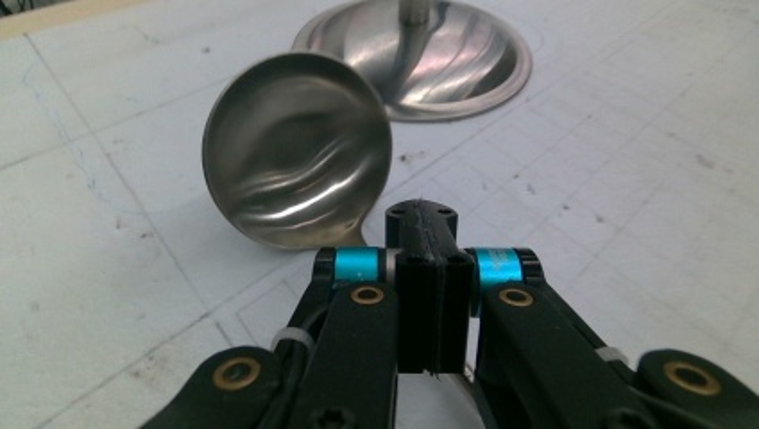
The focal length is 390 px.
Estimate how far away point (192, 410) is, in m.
0.049
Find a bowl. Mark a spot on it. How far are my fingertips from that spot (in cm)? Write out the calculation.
Where the fingertips would meet: at (412, 240), depth ≈ 11.4 cm
Bowl: at (296, 161), depth ≈ 13.8 cm
Forward = object depth - fingertip depth = 13.8 - 11.4 = 2.4 cm
Right of the fingertips ≈ -3.9 cm
Down from the fingertips ≈ -2.6 cm
Straight-line distance = √(forward² + right² + down²) = √(2.4² + (-3.9)² + (-2.6)²) = 5.3 cm
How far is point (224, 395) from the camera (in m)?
0.051
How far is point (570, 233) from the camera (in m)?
0.159
